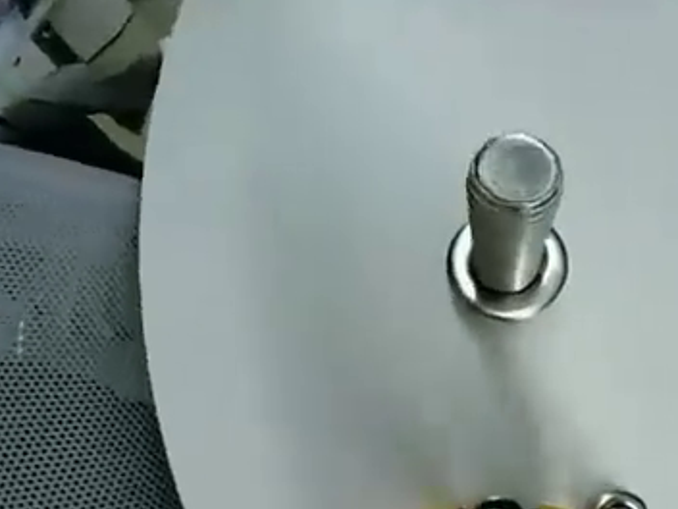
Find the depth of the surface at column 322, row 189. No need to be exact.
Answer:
about 0.17m
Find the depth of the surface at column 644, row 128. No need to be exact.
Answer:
about 0.14m
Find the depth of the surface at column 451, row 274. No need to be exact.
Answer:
about 0.12m
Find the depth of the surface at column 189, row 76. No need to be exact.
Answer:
about 0.25m
